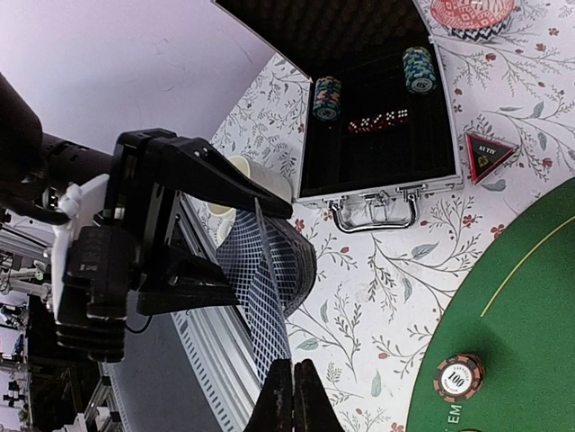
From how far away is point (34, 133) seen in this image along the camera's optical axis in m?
0.124

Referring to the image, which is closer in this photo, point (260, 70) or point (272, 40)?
point (272, 40)

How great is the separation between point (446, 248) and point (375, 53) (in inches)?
10.84

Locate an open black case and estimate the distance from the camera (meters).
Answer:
(377,135), 0.374 meters

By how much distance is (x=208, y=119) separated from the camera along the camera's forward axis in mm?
690

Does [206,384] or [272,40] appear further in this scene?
[206,384]

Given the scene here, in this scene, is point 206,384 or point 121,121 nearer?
point 206,384

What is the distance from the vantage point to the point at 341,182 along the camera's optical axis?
0.377m

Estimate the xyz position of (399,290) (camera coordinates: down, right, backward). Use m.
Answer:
(0.081, 0.117, -0.305)

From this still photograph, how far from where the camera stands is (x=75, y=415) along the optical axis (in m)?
2.184

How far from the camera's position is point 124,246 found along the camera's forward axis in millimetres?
106

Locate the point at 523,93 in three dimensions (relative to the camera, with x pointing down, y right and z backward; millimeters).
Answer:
(-141, 274, -266)

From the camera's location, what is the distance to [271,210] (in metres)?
0.167

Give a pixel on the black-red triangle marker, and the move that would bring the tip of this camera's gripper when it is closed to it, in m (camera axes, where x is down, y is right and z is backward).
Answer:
(488, 156), offset (-0.114, 0.213, -0.184)

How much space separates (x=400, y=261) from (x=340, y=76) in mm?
274

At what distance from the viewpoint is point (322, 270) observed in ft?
1.227

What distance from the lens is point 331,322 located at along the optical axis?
1.122 feet

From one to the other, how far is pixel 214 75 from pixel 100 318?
66.6 cm

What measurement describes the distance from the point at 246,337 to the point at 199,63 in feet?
1.830
